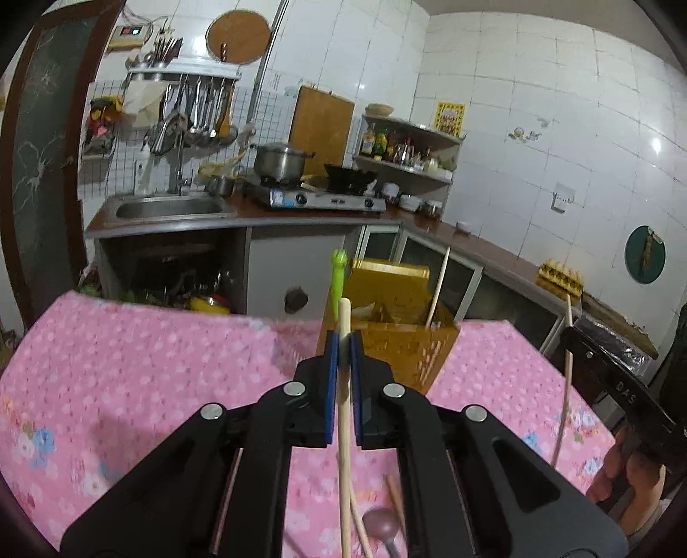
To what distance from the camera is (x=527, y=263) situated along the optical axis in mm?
1372

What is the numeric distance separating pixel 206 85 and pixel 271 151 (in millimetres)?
513

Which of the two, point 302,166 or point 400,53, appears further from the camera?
point 400,53

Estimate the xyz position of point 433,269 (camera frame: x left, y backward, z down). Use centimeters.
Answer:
(-49.7, -140.1, -2.5)

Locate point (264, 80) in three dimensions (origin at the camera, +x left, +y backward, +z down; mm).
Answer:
(434, -1132, -1063)

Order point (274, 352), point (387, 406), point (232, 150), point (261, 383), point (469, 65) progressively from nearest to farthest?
point (387, 406)
point (261, 383)
point (274, 352)
point (232, 150)
point (469, 65)

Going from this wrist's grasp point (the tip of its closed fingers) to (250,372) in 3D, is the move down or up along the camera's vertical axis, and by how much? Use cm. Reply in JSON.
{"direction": "down", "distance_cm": 9.6}

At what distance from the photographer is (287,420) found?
0.07m

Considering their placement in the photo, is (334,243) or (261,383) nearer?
(261,383)

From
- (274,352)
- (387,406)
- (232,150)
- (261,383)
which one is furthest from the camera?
(232,150)

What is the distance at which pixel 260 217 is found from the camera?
3.076 ft

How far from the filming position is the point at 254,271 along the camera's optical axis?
1.06m

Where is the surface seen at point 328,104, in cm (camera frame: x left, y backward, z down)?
(9.3, -143.3, -106.6)

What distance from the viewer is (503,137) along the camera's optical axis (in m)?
1.40

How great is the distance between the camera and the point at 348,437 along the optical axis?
0.341ft

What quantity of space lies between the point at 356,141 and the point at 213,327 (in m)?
1.72

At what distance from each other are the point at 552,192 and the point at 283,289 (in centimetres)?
170.5

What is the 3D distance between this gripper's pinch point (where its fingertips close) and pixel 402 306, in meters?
0.23

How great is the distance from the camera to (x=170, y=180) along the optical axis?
1076 mm

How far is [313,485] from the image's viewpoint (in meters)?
0.20

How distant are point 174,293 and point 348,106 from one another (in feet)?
5.06

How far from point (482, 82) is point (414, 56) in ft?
2.15

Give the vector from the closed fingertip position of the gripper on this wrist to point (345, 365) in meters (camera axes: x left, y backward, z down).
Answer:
(-0.001, 0.016, 0.007)

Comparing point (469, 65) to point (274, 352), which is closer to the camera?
point (274, 352)

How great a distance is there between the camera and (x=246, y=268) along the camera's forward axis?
1016 millimetres

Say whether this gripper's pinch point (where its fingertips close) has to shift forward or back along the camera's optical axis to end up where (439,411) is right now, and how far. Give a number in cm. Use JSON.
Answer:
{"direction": "back", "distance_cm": 6.0}

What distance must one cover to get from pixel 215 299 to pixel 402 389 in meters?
1.24
